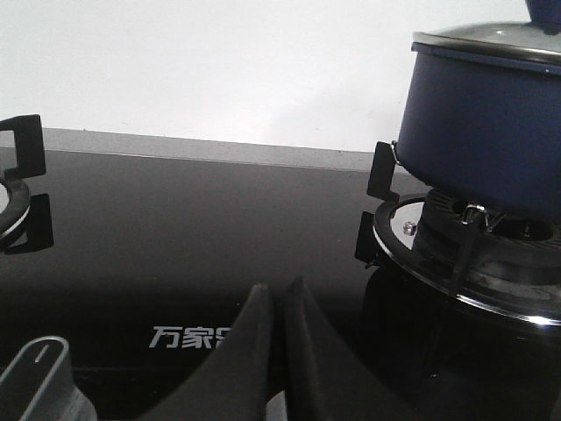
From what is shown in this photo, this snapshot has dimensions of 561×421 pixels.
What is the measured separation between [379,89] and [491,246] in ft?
1.042

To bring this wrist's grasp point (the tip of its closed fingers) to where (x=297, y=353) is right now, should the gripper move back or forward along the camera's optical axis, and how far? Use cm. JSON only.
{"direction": "back", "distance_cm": 3.0}

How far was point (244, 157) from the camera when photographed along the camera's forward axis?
506 mm

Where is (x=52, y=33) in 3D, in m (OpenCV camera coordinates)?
(-0.254, -0.177, 0.485)

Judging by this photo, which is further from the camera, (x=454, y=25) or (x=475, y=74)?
(x=454, y=25)

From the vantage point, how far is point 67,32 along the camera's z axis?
48.6cm

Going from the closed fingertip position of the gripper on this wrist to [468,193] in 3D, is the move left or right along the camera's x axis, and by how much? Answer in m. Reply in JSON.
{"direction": "right", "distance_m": 0.113}

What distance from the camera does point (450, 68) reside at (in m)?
0.254

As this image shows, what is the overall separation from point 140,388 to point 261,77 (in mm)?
405

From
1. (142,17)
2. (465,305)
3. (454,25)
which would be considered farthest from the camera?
(454,25)

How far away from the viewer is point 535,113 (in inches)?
8.97

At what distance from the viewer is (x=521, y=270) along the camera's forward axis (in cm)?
27.9

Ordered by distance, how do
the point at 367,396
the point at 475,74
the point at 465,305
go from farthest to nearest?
the point at 465,305
the point at 475,74
the point at 367,396

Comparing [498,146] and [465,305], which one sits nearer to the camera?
[498,146]

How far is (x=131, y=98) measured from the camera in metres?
0.523

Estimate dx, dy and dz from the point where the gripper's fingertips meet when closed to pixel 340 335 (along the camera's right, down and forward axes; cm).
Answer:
(3.4, 4.6, 12.5)

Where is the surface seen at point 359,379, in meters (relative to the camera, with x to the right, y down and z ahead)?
(0.013, 0.031, 0.072)

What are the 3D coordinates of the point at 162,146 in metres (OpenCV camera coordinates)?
(-0.139, -0.054, 0.509)

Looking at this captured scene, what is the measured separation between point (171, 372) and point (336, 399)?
0.534 feet

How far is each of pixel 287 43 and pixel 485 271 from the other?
0.349m

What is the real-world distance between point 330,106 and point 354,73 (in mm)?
50

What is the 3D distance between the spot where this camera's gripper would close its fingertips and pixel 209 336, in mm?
129

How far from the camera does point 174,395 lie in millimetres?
66

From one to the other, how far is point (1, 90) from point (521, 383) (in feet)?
1.869

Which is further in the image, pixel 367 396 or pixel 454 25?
pixel 454 25

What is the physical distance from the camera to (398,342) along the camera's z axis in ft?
0.790

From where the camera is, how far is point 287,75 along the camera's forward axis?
0.531 m
